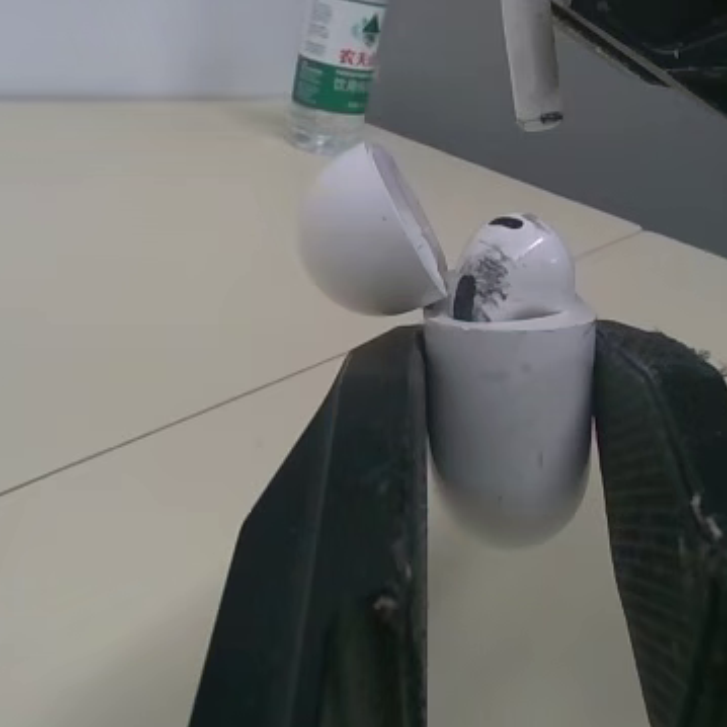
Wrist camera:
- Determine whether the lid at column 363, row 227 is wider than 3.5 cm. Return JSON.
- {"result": false}
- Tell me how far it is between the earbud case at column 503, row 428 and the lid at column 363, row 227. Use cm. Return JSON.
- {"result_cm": 2.7}
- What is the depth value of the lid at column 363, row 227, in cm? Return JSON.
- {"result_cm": 8.8}
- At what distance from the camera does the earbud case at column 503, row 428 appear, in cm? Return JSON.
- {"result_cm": 8.7}
